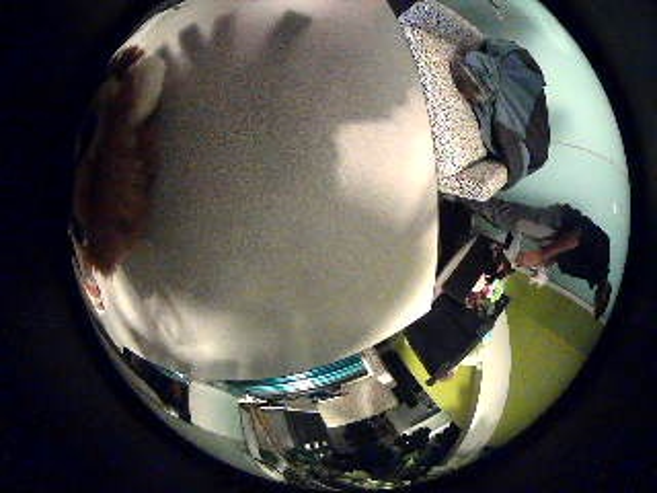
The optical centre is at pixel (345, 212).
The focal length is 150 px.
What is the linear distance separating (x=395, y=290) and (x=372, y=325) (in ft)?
0.106

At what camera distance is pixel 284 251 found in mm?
57

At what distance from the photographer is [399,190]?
6.9cm

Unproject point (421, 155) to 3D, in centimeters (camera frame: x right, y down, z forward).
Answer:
(3.6, -2.7, 7.0)

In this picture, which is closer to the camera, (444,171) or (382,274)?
(382,274)

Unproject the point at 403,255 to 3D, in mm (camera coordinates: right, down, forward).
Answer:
(30, 25, 81)

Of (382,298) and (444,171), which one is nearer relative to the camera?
(382,298)

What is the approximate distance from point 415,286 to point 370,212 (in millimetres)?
69

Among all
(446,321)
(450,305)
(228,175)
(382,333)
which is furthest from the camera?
(450,305)

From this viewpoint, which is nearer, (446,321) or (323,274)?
(323,274)

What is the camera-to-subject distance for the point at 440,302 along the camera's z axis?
61.1 cm

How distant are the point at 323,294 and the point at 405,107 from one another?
0.316 ft

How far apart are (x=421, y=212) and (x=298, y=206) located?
0.204 ft

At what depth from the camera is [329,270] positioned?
0.219 feet

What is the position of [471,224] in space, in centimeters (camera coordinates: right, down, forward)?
(120.7, 14.6, 126.9)

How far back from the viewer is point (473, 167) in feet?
1.781

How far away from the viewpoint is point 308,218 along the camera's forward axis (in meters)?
0.058

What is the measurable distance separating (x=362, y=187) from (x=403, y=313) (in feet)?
0.333

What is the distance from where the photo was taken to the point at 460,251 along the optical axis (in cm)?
64.7

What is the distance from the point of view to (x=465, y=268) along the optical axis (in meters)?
0.599

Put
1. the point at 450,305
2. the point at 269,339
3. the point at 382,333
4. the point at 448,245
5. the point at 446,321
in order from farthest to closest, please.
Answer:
the point at 448,245, the point at 450,305, the point at 446,321, the point at 382,333, the point at 269,339

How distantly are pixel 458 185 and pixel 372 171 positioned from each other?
59.4 cm

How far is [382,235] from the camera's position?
72 mm
